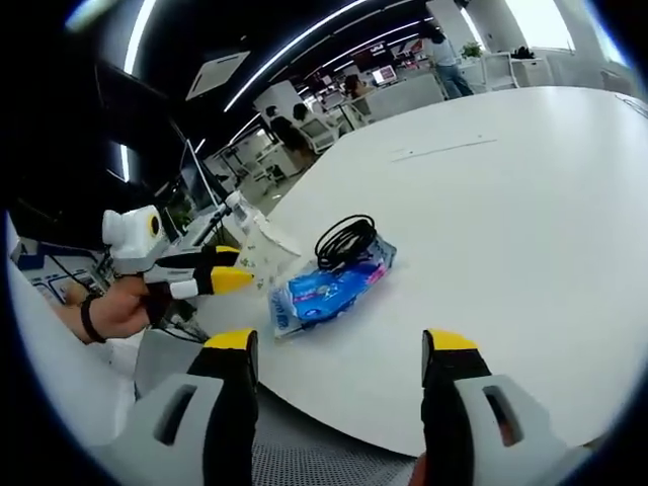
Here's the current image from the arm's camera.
Operator: How far away does the spot at pixel (437, 312) sit from the point where this was shot?
a: 7.8 inches
b: 13.4 inches
Robot: a
Operator: What's the distance to the spot at pixel (401, 75) from the camera position?
a: 169.7 inches
b: 99.7 inches
Robot: b
Operator: Report the depth value at the packet at pixel (329, 289).
a: 4.9 inches
b: 7.1 inches
c: 15.0 inches
d: 10.3 inches
Robot: d
